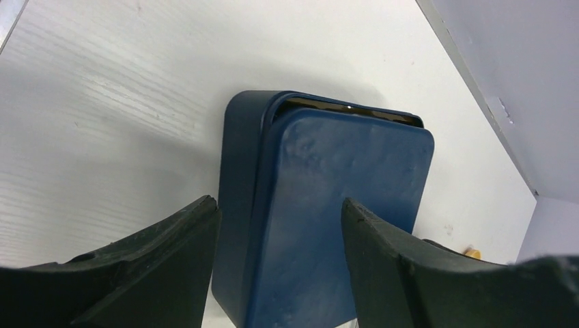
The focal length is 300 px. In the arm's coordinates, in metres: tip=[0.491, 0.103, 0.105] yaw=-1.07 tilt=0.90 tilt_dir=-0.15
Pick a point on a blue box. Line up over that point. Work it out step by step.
Blue box: at (316, 150)
Going straight down, the gripper lands at: (205, 168)
Gap right in the image ≈ 0.049 m
Gap up in the image ≈ 0.018 m
Image right, in the arm's axes = (cos(yaw), sin(yaw)) = (cos(-1.07), sin(-1.07)) = (0.480, -0.877)
Image up, in the arm's axes = (-sin(yaw), cos(yaw)) = (0.877, 0.480)
Move = gap right × image right + gap up × image up = 0.049 × (0.480, -0.877) + 0.018 × (0.877, 0.480) = (0.039, -0.034) m
Goal = tip + move = (0.491, 0.103) + (0.039, -0.034) = (0.530, 0.069) m
Length of the move = √(0.039² + (-0.034)²) = 0.052 m
Lined up to begin with (within 0.02 m)? 0.052 ≥ 0.02, so no
